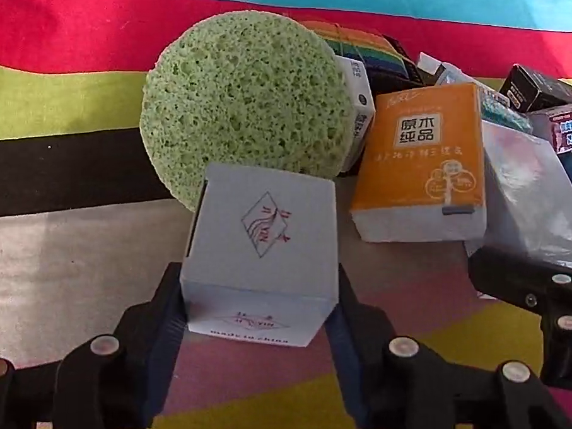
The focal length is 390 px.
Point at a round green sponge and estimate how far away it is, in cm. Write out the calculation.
Pixel: (245, 107)
Endpoints: (139, 129), (345, 79)
Apparent size = √((345 - 139)² + (129 - 79)²) = 212 px
Actual size ≈ 7.5 cm
Distance from the camera = focal length · actual size / apparent size = 390 · 7.5 / 212 = 13.8 cm
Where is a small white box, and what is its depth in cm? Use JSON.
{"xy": [260, 252], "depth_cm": 9.7}
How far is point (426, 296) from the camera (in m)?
0.139
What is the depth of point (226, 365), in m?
0.111
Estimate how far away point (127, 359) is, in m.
0.071
